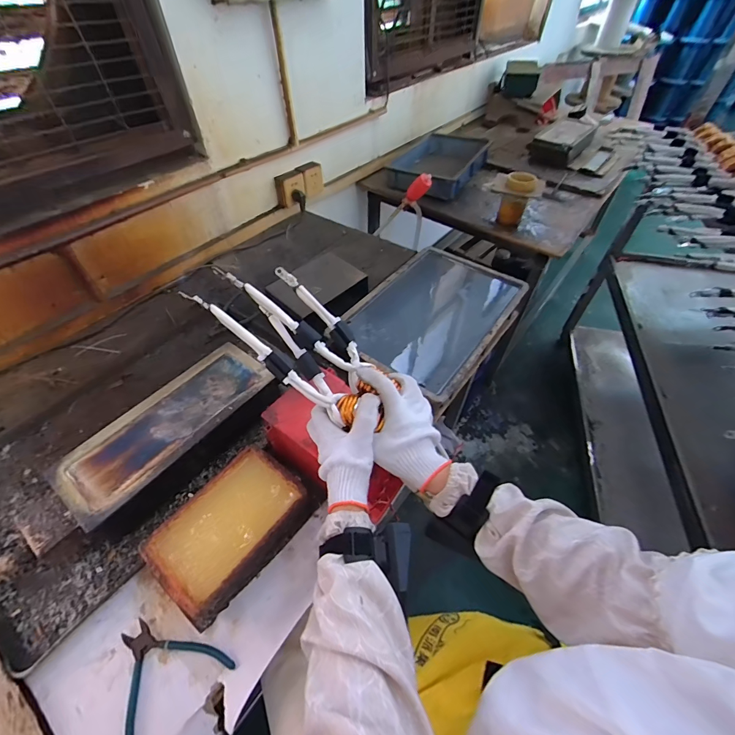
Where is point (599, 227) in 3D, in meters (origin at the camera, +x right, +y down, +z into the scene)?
(1.563, -0.941, 2.359)

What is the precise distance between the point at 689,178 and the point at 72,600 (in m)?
1.519

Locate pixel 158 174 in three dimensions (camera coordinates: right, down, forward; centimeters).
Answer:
(-51.3, -47.4, 86.1)

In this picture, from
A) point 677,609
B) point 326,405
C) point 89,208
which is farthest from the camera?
point 89,208

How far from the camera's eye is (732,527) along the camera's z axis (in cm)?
75.5

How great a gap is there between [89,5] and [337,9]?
739 millimetres

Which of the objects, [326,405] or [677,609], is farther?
[326,405]

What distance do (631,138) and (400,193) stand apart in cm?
79.9

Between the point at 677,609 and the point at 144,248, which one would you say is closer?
the point at 677,609

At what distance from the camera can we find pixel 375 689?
26.8 cm

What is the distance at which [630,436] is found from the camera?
1.444 metres

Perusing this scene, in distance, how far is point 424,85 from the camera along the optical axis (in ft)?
4.899

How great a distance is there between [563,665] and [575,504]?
4.233 ft

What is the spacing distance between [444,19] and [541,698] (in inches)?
83.92

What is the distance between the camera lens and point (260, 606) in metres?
0.490

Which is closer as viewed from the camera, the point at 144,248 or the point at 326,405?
the point at 326,405

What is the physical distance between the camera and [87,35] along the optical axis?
2.173 feet

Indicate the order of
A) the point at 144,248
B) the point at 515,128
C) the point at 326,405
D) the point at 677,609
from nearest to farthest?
the point at 677,609 < the point at 326,405 < the point at 144,248 < the point at 515,128

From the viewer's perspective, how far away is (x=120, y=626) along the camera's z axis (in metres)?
0.471

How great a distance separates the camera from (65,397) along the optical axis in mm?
723

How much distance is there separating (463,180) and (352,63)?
54.2cm

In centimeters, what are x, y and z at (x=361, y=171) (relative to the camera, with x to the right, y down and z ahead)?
(-2.3, -78.8, 141.3)

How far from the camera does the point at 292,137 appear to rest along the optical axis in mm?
1083
